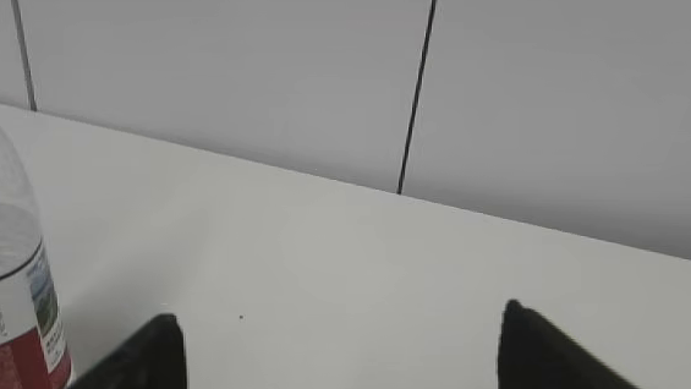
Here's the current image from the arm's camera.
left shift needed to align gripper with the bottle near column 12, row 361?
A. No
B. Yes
B.

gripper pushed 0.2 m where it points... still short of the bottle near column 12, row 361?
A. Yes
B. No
B.

